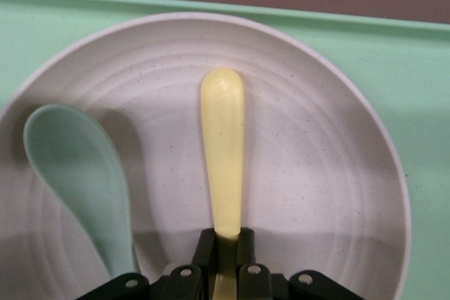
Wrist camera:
<question>Give me the width of the teal-green spoon, please.</question>
<answer>1.3 in</answer>
<question>How long is the teal-green spoon in reality?</question>
<answer>2.9 in</answer>
<question>From the camera, how far is the plate?</question>
<answer>6.3 in</answer>
<question>For this image, determine the depth of the fork.</question>
<answer>5.5 in</answer>
